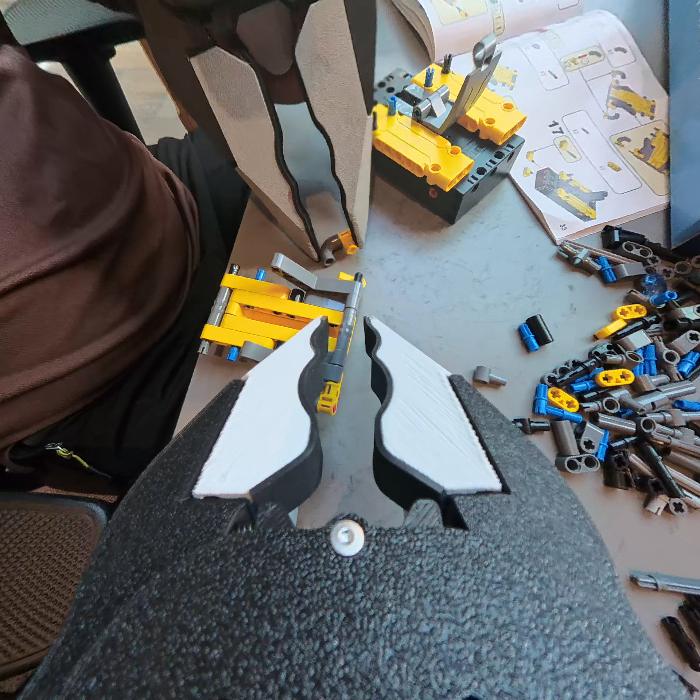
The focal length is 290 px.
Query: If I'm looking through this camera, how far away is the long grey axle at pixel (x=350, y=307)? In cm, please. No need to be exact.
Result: 16cm
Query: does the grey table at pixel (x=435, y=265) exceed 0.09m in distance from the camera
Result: yes
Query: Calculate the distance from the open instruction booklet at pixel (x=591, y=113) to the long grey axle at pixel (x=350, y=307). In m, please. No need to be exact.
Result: 0.22m
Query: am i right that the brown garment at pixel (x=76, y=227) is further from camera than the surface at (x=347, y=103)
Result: yes
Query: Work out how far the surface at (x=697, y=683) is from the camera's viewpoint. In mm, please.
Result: 116mm
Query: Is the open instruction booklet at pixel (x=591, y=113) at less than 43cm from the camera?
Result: yes
